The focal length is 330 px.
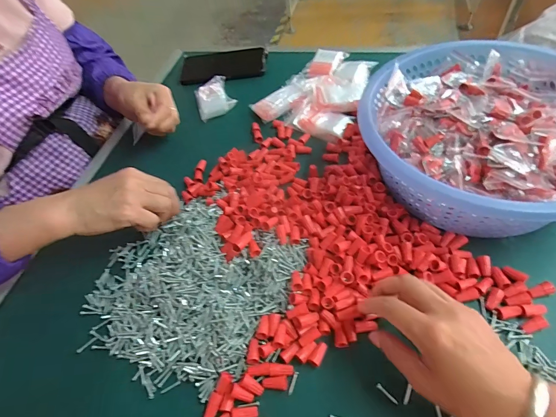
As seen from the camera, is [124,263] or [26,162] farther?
[26,162]

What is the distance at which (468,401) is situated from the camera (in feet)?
0.724

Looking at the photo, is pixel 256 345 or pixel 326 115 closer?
pixel 256 345

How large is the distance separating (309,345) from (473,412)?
14.3 cm

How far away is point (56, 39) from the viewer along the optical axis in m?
0.518

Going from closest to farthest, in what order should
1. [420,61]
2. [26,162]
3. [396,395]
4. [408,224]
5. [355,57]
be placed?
[396,395], [408,224], [420,61], [26,162], [355,57]

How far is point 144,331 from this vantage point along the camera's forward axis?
35.1 centimetres

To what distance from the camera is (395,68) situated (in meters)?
0.410

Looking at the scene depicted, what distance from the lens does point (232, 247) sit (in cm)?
37.1

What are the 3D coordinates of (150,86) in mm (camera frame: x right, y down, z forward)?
(-195, -185, 499)

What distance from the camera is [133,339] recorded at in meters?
0.348

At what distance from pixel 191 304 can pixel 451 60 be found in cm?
44.8

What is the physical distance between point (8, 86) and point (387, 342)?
0.562 m

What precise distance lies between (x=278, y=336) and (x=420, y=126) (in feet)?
0.949

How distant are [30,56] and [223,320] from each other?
0.464 meters

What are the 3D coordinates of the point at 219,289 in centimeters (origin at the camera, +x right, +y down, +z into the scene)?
(-6.5, 9.0, 36.5)

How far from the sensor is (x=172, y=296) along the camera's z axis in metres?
0.355

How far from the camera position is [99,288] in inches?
15.45

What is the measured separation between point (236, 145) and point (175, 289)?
0.305m

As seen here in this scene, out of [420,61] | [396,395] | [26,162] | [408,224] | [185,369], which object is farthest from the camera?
[26,162]

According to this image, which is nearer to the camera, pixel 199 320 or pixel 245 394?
pixel 245 394

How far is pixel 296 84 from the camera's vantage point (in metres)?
0.572

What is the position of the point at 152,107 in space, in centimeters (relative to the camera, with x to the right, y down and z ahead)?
(-18.8, -15.1, 49.0)
